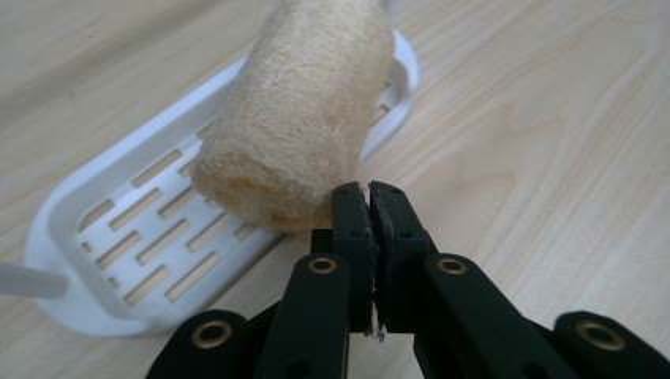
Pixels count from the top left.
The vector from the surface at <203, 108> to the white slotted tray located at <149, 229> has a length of 5.3 cm.
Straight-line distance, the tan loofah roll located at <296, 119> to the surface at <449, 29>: 12.0 cm.
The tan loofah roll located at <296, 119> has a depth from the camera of 10.5 cm.
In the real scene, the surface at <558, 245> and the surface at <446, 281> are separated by 9.9 cm, point to point.
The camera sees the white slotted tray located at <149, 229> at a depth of 13.0 cm.
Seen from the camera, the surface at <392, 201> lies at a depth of 9.1 cm.
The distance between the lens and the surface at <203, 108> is 14.1 cm.
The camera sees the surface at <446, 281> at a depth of 6.6 cm.
